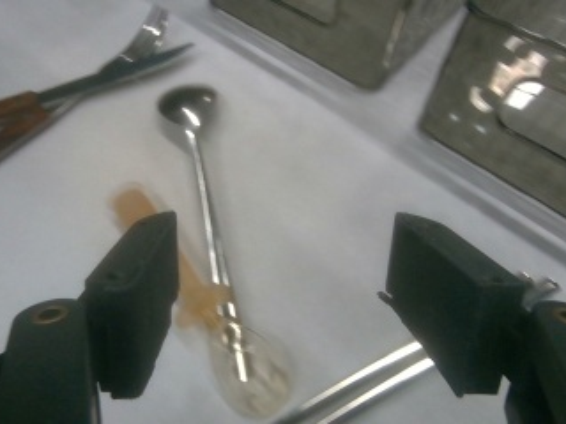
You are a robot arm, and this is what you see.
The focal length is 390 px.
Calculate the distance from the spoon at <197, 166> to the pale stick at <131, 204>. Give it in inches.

1.7 in

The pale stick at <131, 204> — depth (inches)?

7.6 in

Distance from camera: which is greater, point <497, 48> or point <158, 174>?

Point <158, 174>

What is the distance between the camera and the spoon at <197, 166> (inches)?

8.4 in

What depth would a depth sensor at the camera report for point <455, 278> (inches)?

3.0 in

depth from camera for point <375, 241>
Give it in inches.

7.8 in

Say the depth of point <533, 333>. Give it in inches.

2.6 in

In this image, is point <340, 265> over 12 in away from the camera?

Nope

